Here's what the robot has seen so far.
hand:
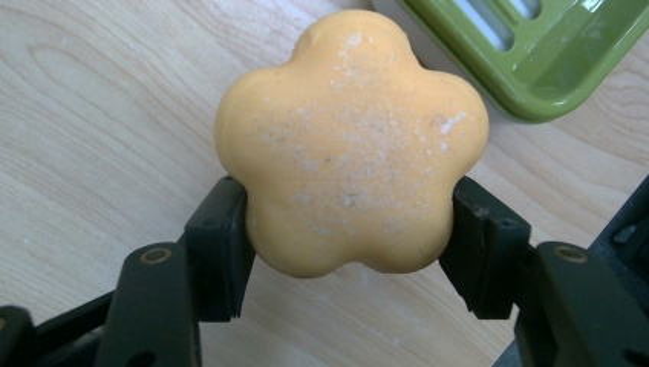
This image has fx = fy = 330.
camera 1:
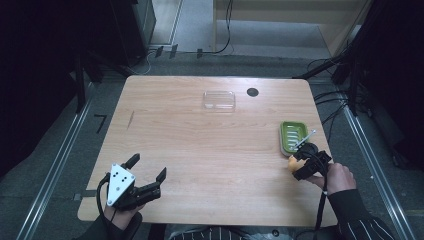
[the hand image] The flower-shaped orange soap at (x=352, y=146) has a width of 6 cm.
